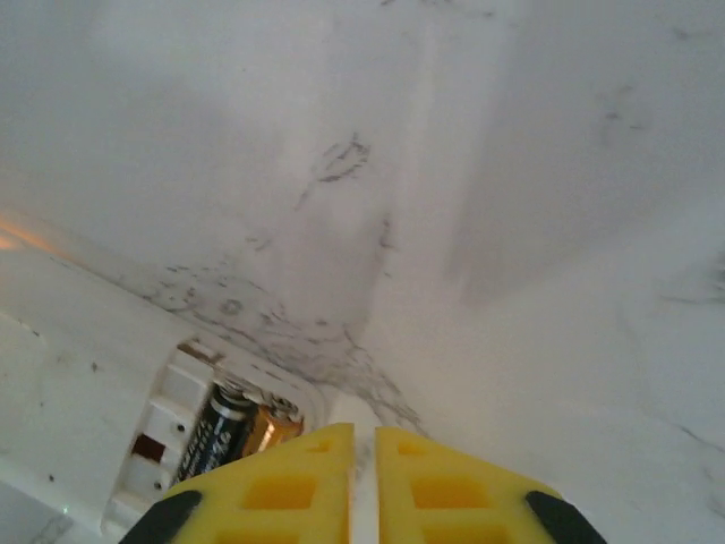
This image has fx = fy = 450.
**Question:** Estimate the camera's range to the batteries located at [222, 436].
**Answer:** Its depth is about 9.9 cm.

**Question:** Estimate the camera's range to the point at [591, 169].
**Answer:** Its depth is about 9.3 cm.

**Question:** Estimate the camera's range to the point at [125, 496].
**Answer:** Its depth is about 10.0 cm.

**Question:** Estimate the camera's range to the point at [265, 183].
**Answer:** Its depth is about 10.5 cm.

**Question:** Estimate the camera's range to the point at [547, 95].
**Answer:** Its depth is about 9.3 cm.

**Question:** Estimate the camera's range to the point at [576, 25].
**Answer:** Its depth is about 9.1 cm.

